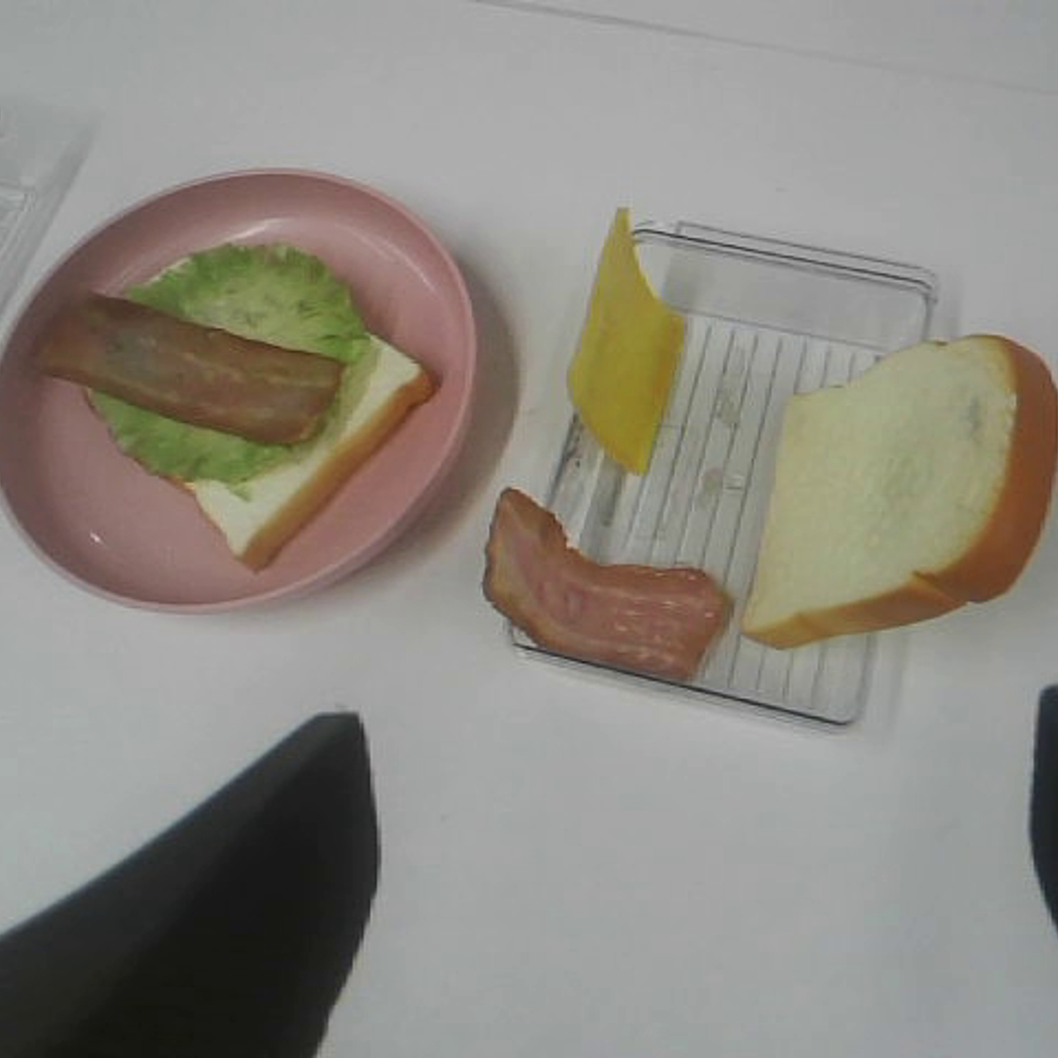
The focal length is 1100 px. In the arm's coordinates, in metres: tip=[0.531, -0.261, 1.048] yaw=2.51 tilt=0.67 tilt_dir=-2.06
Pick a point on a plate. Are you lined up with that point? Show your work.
Plate: at (126, 534)
Going straight down, the gripper lands at: (755, 815)
Error right in the image: about -0.259 m
Error up in the image: about 0.112 m
Image right, in the arm's axes = (cos(yaw), sin(yaw)) = (cos(2.51), sin(2.51)) = (-0.807, 0.590)
Image up, in the arm's axes = (-sin(yaw), cos(yaw)) = (-0.590, -0.807)
Move = error right * image right + error up * image up = -0.259 * (-0.807, 0.590) + 0.112 * (-0.590, -0.807) = (0.143, -0.243) m
Goal = tip + move = (0.531, -0.261) + (0.143, -0.243) = (0.674, -0.504) m
Distance to move = sqrt(0.143^2 + (-0.243)^2) = 0.282 m
Lined up (within 0.02 m)? 0.282 >= 0.02, so no
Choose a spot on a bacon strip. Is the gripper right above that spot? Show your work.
Bacon strip: at (640, 618)
Going straight down, the gripper lands at: (755, 815)
Error right in the image: about -0.045 m
Error up in the image: about 0.075 m
Image right, in the arm's axes = (cos(yaw), sin(yaw)) = (cos(2.51), sin(2.51)) = (-0.807, 0.590)
Image up, in the arm's axes = (-sin(yaw), cos(yaw)) = (-0.590, -0.807)
Move = error right * image right + error up * image up = -0.045 * (-0.807, 0.590) + 0.075 * (-0.590, -0.807) = (-0.008, -0.087) m
Goal = tip + move = (0.531, -0.261) + (-0.008, -0.087) = (0.523, -0.348) m
Distance to move = sqrt((-0.008)^2 + (-0.087)^2) = 0.087 m
Lined up (within 0.02 m)? 0.087 >= 0.02, so no
